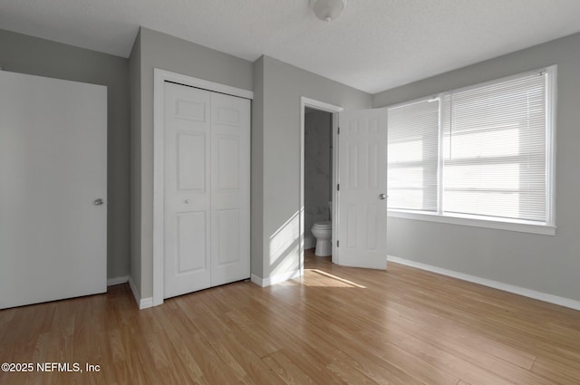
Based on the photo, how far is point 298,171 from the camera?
3.34 m

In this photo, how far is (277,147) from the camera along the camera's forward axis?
314cm

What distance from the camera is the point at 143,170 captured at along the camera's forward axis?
2486mm

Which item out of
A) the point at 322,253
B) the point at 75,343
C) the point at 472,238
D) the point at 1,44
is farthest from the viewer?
the point at 322,253

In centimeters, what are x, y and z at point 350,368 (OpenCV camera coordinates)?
(37, 108, 169)

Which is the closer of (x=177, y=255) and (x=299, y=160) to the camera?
(x=177, y=255)

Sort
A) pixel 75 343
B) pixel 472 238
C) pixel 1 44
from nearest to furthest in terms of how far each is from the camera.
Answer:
pixel 75 343, pixel 1 44, pixel 472 238

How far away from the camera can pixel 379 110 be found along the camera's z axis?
145 inches

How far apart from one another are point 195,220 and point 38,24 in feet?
7.12

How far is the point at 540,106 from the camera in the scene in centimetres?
279

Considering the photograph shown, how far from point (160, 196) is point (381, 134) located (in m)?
2.77

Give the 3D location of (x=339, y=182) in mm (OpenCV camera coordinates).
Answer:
(694, -140, 3883)

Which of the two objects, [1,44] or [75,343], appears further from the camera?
[1,44]

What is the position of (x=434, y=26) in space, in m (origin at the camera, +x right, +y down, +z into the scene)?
(1.28, -1.47, 2.45)

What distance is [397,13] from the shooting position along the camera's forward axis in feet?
7.39

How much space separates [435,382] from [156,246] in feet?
7.71

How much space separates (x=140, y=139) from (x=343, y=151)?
2483 millimetres

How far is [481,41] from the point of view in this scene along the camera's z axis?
2695 mm

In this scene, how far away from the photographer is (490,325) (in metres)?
2.22

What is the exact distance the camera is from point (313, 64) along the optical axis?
325 centimetres

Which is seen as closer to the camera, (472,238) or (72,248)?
(72,248)

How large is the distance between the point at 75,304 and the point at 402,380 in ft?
9.09

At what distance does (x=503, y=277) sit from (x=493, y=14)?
8.44 ft
